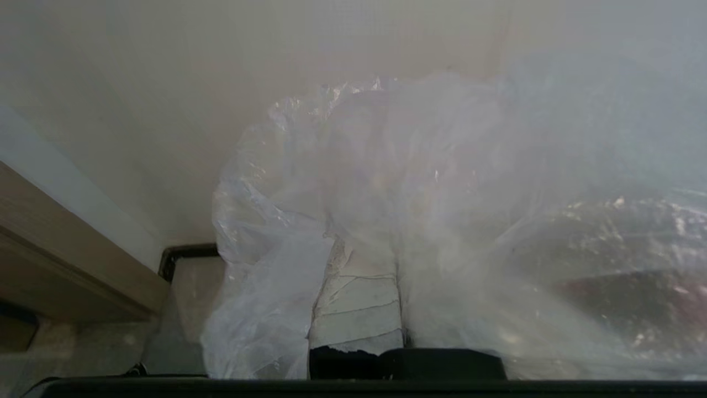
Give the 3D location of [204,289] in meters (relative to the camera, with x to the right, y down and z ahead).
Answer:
(-0.338, 0.201, 0.801)

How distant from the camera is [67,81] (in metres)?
0.452

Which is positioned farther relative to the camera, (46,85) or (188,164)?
(188,164)

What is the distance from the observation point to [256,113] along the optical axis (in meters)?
0.503

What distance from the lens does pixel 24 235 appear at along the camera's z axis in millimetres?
487

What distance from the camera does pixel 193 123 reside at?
0.516 m

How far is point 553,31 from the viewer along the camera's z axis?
411mm

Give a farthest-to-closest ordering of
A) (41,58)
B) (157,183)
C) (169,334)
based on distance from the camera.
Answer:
(169,334) → (157,183) → (41,58)

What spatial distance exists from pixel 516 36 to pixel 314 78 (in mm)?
248

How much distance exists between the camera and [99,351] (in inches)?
29.13

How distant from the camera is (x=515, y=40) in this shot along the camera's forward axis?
0.419m

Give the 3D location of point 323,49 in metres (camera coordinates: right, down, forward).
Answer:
(-0.036, -0.179, 0.422)

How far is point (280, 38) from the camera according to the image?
0.410 meters

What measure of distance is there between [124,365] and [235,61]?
666 mm

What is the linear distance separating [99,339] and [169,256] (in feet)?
0.704

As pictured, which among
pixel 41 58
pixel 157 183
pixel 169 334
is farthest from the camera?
pixel 169 334

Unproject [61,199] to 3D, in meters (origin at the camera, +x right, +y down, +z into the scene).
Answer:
(-0.469, -0.001, 0.566)

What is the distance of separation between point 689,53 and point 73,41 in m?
0.742

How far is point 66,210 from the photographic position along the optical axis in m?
0.556

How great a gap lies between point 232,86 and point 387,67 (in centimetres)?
20.2

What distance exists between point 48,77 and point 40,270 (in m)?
0.292

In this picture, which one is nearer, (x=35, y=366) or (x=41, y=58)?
(x=41, y=58)

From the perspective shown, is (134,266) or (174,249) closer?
(134,266)
